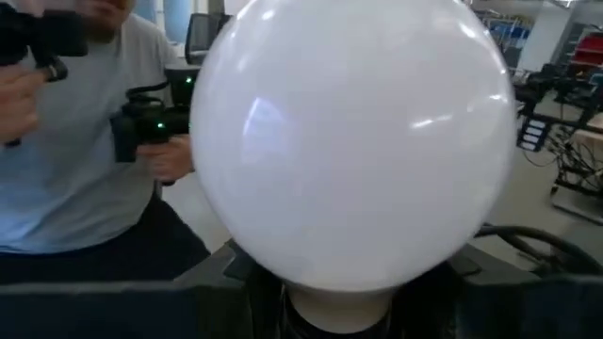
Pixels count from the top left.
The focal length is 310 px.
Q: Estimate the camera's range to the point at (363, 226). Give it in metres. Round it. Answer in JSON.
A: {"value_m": 0.05}
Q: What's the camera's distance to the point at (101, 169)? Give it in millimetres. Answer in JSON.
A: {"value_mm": 461}
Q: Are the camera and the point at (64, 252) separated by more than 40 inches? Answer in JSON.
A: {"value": false}
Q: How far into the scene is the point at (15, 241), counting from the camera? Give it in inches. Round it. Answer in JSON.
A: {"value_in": 18}
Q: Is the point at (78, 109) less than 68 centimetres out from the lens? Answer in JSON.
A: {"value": true}
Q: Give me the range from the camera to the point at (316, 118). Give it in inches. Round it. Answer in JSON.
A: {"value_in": 2}
